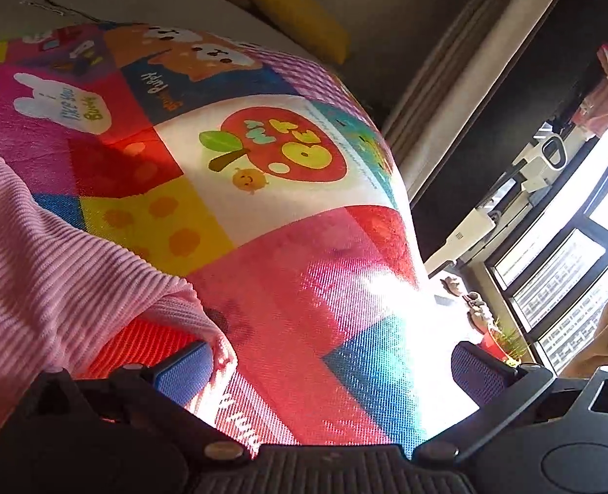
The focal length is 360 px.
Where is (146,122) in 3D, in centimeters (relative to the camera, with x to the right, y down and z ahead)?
(-17.1, -13.4, 35.4)

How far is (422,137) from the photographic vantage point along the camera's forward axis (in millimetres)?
830

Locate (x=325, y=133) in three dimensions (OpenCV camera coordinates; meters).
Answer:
(0.023, -0.125, 0.393)

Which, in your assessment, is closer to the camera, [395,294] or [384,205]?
[395,294]

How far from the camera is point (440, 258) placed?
4.643 feet

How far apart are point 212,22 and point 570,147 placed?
3.383 metres

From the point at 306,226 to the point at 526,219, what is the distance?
3.732 metres

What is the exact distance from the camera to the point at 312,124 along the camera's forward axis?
1.288 ft

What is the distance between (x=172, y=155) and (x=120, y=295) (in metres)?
0.213

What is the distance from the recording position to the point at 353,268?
10.28 inches

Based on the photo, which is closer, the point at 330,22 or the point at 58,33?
the point at 58,33

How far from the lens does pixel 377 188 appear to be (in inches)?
14.73

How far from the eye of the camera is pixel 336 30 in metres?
0.989

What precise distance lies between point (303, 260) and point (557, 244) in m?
3.174

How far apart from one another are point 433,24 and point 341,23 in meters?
0.333

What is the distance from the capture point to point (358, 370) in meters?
0.206

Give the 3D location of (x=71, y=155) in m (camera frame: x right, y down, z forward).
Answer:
(-0.212, -0.083, 0.277)

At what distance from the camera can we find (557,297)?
2279 millimetres

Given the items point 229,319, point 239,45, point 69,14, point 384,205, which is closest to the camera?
point 229,319

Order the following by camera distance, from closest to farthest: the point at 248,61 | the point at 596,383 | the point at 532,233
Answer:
1. the point at 596,383
2. the point at 248,61
3. the point at 532,233

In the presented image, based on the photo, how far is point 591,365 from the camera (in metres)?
0.510

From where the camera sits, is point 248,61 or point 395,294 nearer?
point 395,294

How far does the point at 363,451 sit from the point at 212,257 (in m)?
0.210
